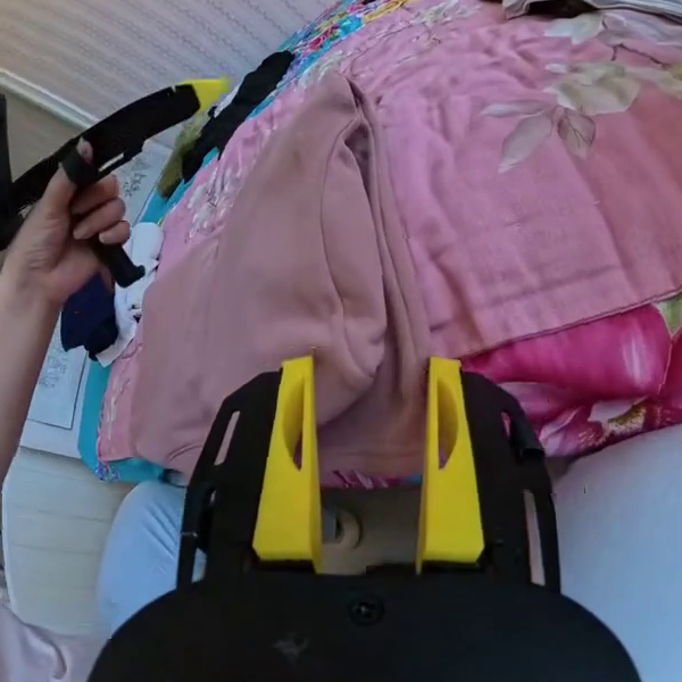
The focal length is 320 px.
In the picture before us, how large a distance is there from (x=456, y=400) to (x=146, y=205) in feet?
6.497

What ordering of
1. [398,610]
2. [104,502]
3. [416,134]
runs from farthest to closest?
[104,502] → [416,134] → [398,610]

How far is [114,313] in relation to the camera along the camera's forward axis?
660 millimetres

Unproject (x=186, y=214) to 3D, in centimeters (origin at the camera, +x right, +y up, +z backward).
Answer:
(-38.8, 31.8, -72.4)

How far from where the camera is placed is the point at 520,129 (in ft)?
0.546

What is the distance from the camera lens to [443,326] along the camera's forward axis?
17.3cm

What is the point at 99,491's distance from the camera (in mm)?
1107

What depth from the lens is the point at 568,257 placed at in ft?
0.438

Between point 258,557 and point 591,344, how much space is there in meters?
0.162

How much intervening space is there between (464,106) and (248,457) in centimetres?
28.4

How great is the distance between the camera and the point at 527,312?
0.470ft

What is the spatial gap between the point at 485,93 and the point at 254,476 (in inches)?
11.85

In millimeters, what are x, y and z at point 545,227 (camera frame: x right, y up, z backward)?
(107, 62, -142)

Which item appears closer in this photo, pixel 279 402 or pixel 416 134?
pixel 279 402

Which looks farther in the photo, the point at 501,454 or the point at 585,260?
the point at 585,260

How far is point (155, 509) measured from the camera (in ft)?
1.370

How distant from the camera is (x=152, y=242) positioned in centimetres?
77.1

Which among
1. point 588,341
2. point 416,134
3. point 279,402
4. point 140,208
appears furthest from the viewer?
point 140,208

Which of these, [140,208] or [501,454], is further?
[140,208]

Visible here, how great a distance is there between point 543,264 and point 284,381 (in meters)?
0.138

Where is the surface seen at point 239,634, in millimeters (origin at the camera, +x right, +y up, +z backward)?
(-18, -47, -37)

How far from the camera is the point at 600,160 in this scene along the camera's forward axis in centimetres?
12.8

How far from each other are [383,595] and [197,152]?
1282 millimetres
